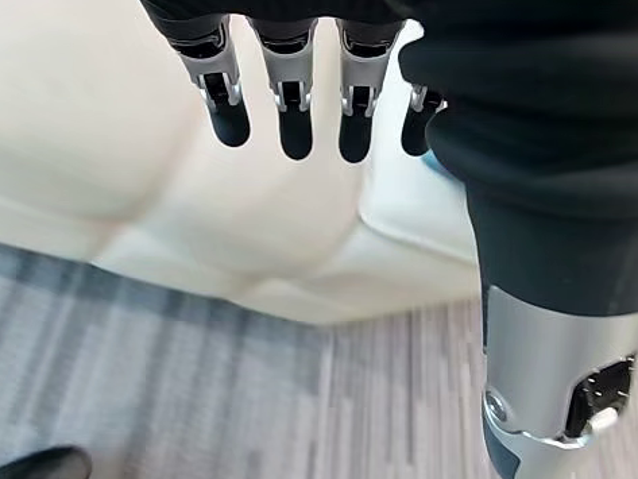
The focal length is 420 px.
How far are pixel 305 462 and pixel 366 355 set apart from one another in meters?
0.25

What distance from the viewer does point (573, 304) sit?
2.20 inches

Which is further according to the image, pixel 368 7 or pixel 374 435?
pixel 374 435

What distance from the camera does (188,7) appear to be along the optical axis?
87mm

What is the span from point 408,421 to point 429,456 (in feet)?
0.34

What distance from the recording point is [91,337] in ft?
1.92

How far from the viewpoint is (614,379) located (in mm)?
62

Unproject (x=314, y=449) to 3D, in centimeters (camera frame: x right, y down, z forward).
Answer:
(-0.7, 38.4, 77.1)

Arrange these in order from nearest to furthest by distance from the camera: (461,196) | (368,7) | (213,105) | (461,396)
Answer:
(368,7)
(213,105)
(461,196)
(461,396)

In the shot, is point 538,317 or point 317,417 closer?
point 538,317

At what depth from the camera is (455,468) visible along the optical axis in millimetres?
1008

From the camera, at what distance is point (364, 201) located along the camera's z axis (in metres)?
0.42

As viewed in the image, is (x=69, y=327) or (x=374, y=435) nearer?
(x=69, y=327)

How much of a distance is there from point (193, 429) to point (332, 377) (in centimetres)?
29.2

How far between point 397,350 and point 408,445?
204mm

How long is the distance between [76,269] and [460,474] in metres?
0.96

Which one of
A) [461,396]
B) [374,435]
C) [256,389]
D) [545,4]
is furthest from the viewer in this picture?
[461,396]

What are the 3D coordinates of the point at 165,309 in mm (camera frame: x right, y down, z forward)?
(-236, 108, 656)

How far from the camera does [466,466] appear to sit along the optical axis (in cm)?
103.7

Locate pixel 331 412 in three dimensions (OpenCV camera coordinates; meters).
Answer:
(0.024, 0.333, 0.814)

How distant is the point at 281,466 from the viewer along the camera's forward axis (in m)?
0.72

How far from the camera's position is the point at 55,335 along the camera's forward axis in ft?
1.84

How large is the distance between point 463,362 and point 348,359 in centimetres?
43.0
